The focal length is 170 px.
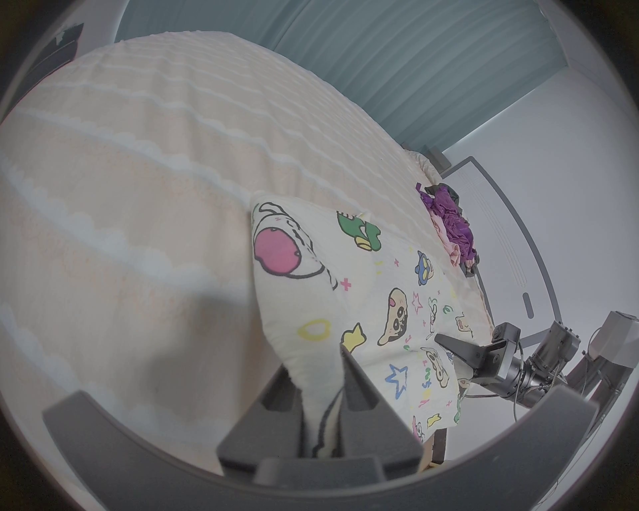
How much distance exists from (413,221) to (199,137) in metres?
0.41

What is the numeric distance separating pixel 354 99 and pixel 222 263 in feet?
5.17

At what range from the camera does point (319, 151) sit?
233 mm

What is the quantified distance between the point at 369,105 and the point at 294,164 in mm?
1471

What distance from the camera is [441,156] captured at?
52.11 inches

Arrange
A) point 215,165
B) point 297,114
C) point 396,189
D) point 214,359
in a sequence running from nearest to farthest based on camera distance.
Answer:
point 214,359
point 215,165
point 297,114
point 396,189

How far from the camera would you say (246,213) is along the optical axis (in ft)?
0.39

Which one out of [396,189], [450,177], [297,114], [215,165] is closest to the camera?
[215,165]

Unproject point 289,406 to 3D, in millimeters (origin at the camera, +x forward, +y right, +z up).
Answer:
(64, -14, -70)

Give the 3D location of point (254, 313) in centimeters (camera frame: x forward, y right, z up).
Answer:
(9.5, -3.8, -3.4)

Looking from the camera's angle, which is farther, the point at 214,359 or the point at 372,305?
the point at 372,305

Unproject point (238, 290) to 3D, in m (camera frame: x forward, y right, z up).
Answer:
(0.095, -0.047, -0.021)

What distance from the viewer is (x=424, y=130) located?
124.3 centimetres

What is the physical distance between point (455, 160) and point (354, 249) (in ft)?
6.21

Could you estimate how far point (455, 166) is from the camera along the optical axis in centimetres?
119.6

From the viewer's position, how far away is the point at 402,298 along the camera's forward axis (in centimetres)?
16.8

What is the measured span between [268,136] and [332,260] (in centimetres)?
17.1

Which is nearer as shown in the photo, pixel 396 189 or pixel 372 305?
pixel 372 305

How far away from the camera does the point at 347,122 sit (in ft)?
1.47

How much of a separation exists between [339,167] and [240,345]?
0.851ft

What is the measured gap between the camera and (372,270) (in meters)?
0.14

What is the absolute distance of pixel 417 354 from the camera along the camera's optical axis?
15.7 centimetres
